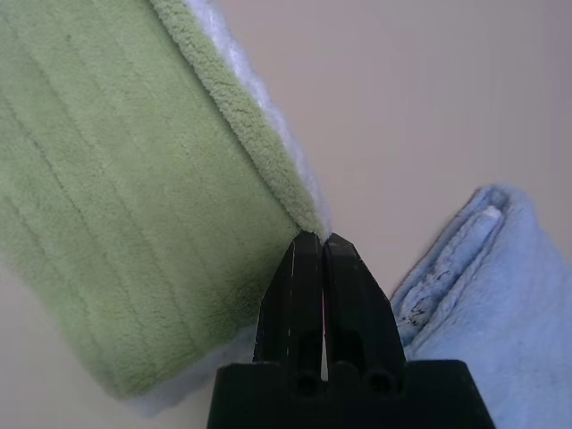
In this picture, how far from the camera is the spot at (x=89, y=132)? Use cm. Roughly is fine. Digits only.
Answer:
12
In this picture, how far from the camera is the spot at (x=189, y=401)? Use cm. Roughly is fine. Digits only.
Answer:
13
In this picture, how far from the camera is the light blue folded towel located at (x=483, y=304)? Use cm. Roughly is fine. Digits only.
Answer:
16
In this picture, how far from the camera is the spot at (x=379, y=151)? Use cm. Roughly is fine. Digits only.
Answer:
20
